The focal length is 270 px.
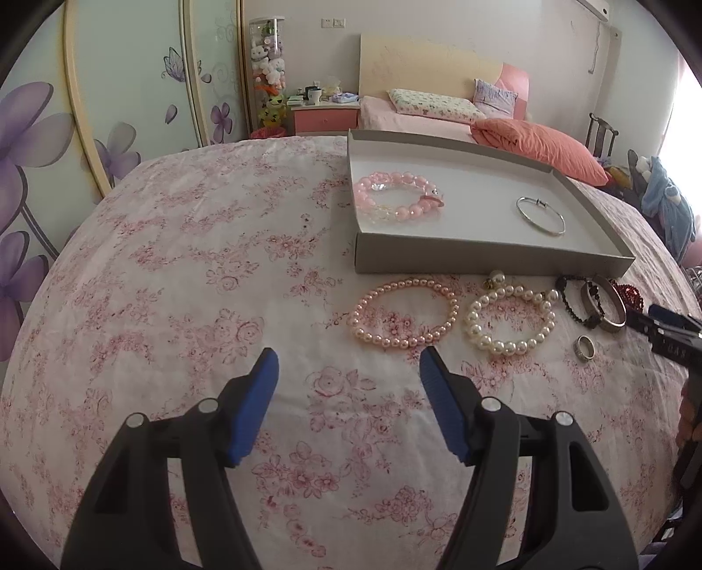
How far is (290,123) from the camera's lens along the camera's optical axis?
1.683 m

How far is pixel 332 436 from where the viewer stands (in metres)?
0.117

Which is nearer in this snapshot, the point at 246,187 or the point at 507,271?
the point at 507,271

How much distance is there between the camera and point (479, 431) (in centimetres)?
6.5

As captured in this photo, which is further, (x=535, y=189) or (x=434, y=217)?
(x=535, y=189)

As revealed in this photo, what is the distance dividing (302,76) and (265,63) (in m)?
0.351

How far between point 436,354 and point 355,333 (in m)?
0.057

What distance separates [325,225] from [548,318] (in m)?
0.191

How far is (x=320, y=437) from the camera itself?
0.380 ft

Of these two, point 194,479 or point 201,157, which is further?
point 201,157

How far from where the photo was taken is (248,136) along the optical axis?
183.9cm

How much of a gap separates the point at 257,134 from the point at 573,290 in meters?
1.983

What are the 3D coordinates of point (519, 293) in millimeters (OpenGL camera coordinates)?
(126, -5, -173)

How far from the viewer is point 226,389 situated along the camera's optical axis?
0.271 ft

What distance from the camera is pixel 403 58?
4.733 ft

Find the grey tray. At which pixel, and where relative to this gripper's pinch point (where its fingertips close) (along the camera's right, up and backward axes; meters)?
[487,254], offset (0.095, 0.057, -0.038)

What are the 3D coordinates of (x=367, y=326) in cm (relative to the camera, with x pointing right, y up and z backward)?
(1.1, -2.4, -15.8)

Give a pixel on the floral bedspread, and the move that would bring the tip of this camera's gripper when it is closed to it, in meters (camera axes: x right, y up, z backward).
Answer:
[184,271], offset (-0.127, 0.046, -0.049)

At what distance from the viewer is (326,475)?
0.340 ft
